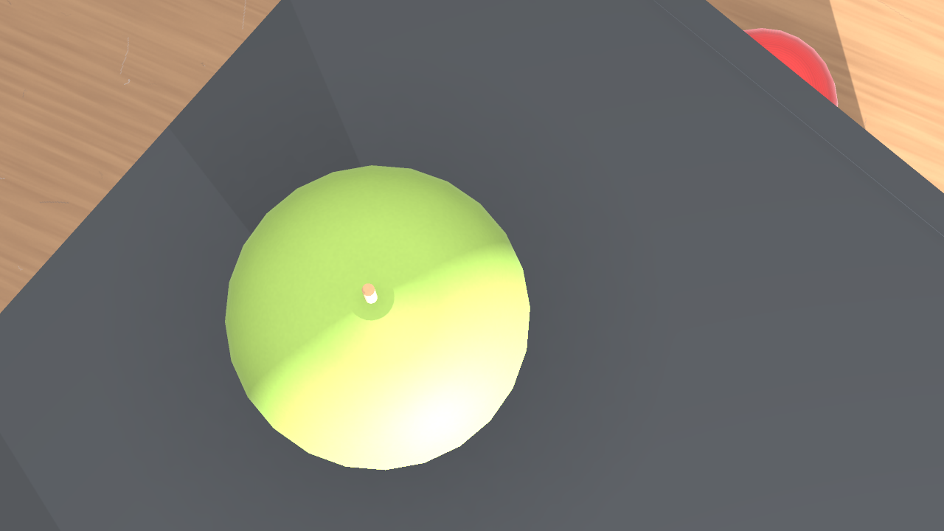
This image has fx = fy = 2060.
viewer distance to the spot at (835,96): 88.5 cm
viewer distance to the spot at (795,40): 88.2 cm
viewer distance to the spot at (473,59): 47.8 cm
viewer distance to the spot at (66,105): 93.1 cm
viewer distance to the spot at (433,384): 41.2 cm
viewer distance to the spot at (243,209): 47.3 cm
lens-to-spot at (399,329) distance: 40.9 cm
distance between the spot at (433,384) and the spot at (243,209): 8.4 cm
